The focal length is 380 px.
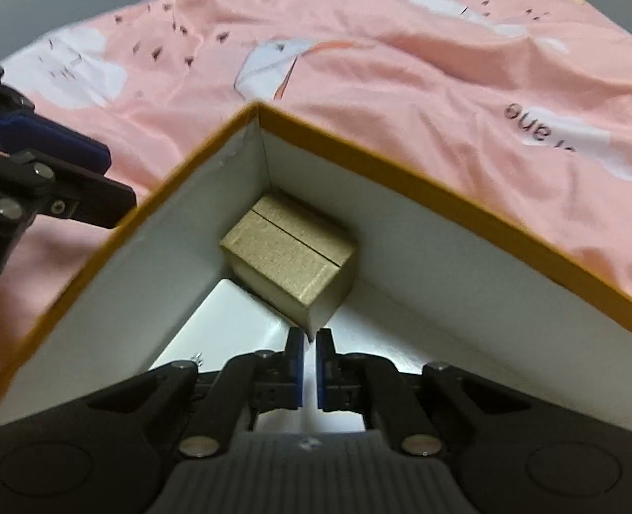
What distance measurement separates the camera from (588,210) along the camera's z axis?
9.02 inches

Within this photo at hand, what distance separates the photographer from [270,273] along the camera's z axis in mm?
180

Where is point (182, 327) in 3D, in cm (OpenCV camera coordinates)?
(-7.3, 3.9, 19.7)

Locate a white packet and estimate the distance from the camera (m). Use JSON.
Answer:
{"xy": [237, 316], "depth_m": 0.200}

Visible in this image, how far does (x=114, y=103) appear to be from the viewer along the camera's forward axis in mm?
286

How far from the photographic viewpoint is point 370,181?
0.150 metres

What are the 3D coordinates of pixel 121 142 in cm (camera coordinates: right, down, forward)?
(-13.1, -7.6, 22.3)

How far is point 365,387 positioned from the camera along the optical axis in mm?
88

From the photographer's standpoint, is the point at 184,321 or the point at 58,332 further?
the point at 184,321

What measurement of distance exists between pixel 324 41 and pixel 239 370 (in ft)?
0.975

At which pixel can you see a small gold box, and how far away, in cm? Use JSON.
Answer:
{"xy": [290, 254], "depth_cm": 18.4}

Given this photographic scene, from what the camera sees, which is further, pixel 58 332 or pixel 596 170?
pixel 596 170

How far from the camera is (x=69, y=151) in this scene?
0.389ft

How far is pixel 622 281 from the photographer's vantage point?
0.207 m

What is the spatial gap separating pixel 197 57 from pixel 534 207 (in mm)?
322

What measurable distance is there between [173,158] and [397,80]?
0.630 feet

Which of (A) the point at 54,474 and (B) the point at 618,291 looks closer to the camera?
(A) the point at 54,474

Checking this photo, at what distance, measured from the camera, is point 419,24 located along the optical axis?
319 mm

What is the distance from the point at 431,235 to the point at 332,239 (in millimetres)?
53
